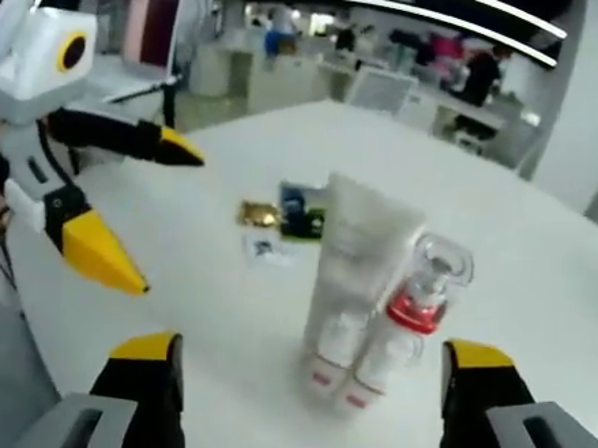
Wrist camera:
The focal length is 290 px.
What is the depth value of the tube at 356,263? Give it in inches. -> ~7.0 inches.
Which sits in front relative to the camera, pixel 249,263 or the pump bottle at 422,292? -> The pump bottle at 422,292.
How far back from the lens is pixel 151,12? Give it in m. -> ~0.534 meters.
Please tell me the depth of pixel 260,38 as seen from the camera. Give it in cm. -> ~277.3 centimeters.
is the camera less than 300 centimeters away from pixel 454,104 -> Yes.
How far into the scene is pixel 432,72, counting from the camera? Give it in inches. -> ~122.9 inches.
